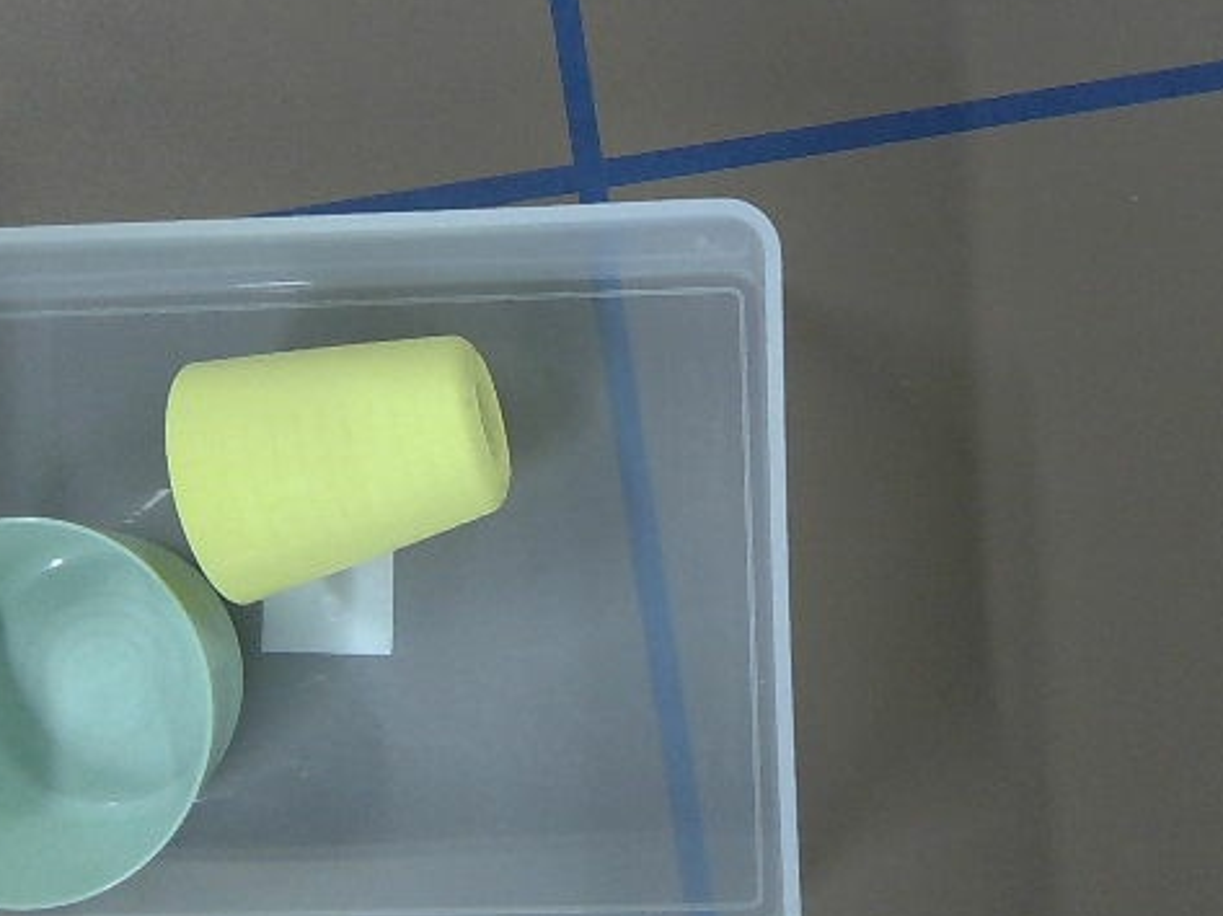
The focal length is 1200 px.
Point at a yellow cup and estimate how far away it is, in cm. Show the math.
Location: (316, 459)
Edges: (323, 350), (354, 565)
Span in pixels = sqrt((354 - 323)^2 + (565 - 350)^2) = 217 px
Actual span ≈ 6.5 cm
Distance from the camera = focal length * actual span / span in pixels = 1200 * 6.5 / 217 = 35.9 cm
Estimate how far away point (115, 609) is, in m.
0.411
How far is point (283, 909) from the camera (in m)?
0.406
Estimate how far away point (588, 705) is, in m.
0.407
